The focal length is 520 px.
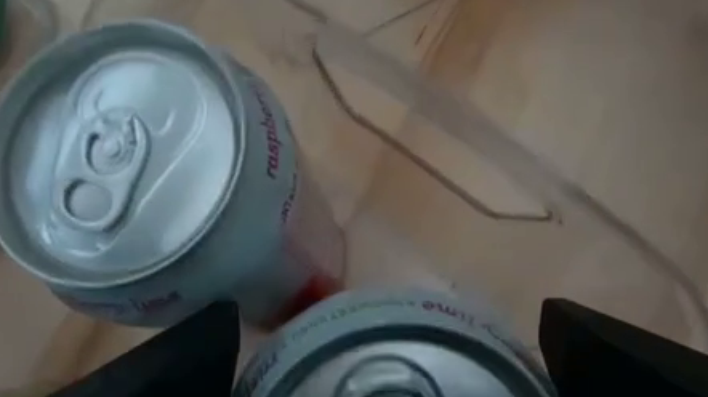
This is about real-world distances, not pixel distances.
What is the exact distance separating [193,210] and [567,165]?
0.176 m

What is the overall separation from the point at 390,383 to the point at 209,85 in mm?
65

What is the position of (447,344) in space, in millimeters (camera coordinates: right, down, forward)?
(17, 27, 93)

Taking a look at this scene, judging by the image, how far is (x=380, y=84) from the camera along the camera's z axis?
0.782 feet

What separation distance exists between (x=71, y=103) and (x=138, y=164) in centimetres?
2.1

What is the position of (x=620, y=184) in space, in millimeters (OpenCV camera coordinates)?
(110, -5, 218)

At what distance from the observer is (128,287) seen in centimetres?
9.1

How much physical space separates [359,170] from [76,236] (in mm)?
146

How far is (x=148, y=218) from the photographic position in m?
0.094

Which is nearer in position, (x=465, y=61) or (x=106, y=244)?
(x=106, y=244)

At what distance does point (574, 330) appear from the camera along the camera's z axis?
0.300ft

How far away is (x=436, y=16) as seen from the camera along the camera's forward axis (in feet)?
0.805

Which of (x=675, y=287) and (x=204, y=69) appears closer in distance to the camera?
(x=204, y=69)

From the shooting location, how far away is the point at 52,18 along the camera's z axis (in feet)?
0.857

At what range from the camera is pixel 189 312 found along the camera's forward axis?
0.329 feet

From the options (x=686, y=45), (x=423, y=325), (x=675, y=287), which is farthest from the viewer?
(x=686, y=45)

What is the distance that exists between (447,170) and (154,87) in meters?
0.147

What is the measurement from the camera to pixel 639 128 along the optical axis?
0.224 metres

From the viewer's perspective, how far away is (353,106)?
237mm

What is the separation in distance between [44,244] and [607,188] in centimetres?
20.5

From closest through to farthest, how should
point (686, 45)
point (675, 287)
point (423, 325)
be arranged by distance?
point (423, 325)
point (675, 287)
point (686, 45)

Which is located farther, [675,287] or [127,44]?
[675,287]

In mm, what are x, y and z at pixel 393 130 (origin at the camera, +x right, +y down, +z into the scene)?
(17, -30, 232)
